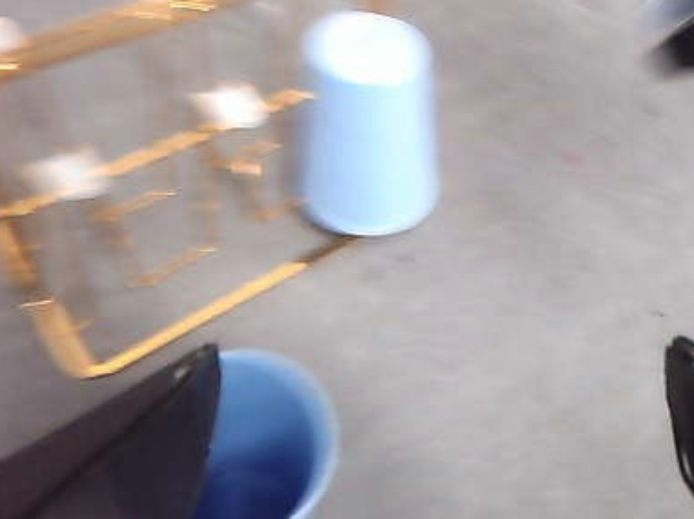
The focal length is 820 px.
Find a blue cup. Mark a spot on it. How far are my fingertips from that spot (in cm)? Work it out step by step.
Where the fingertips would meet: at (442, 368), depth ≈ 13.3 cm
Blue cup: at (367, 141), depth ≈ 45.0 cm
Forward = object depth - fingertip depth = 45.0 - 13.3 = 31.7 cm
Right of the fingertips ≈ -4.1 cm
Down from the fingertips ≈ -6.0 cm
Straight-line distance = sqrt(forward^2 + right^2 + down^2) = sqrt(31.7^2 + (-4.1)^2 + (-6.0)^2) = 32.5 cm
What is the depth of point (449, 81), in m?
0.651
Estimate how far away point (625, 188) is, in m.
0.604
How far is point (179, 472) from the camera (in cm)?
11.4
